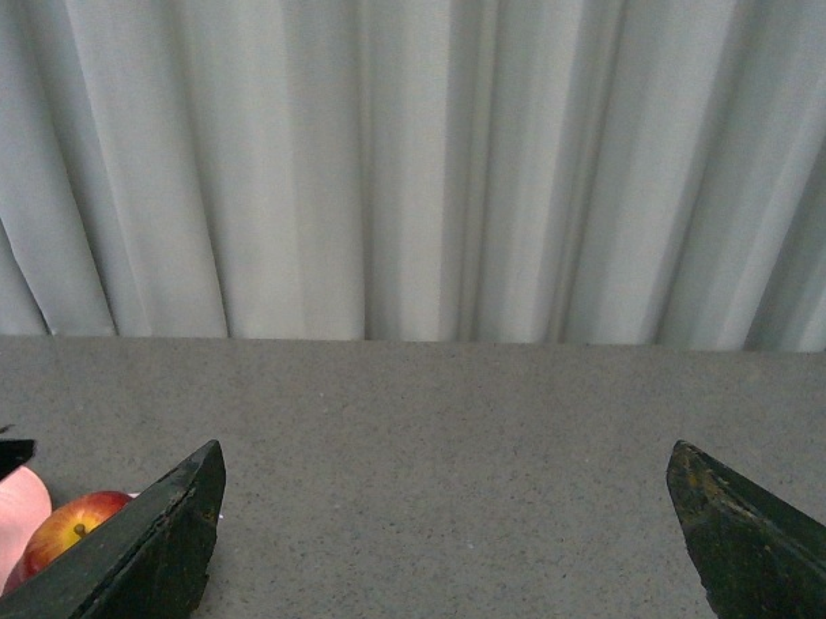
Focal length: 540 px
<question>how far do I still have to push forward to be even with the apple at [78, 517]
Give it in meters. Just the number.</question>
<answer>0.142</answer>
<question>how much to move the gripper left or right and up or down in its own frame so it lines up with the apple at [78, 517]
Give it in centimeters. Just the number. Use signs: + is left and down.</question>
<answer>19.2, 18.2</answer>
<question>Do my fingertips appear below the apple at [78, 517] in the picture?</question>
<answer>no</answer>
